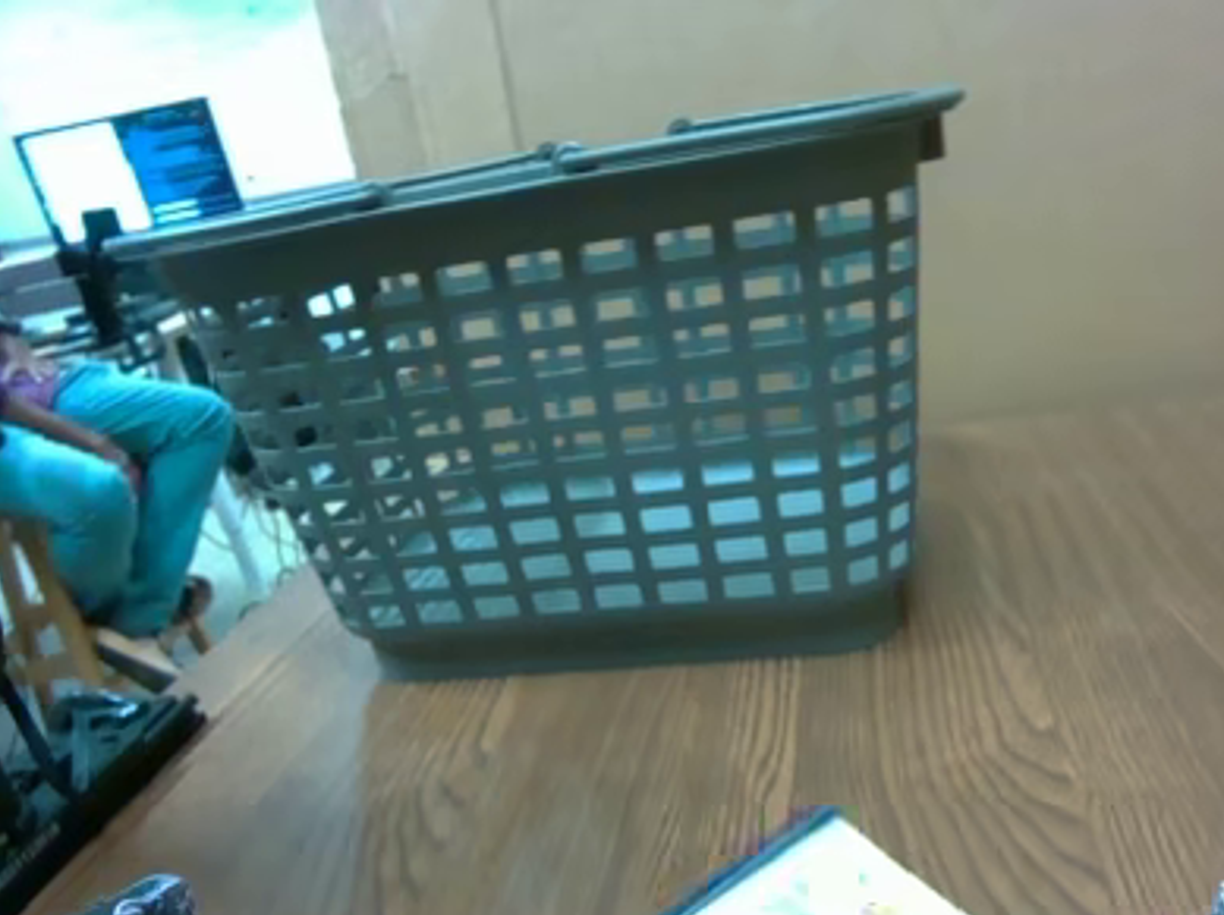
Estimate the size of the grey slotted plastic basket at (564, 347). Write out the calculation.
Real span ≈ 35.1 cm
Opposite edges: (257, 453), (912, 365)
Span in pixels = √((912 - 257)² + (453 - 365)²) = 661 px
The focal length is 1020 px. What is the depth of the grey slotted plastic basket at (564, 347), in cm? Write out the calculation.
Depth = focal length · real span / span in pixels = 1020 · 35.1 / 661 = 54.2 cm
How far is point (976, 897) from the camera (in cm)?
39.5
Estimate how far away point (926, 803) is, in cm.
45.0
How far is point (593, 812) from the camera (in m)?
0.482
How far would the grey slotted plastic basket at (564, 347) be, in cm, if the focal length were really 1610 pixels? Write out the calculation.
Depth = focal length · real span / span in pixels = 1610 · 35.1 / 661 = 85.5 cm
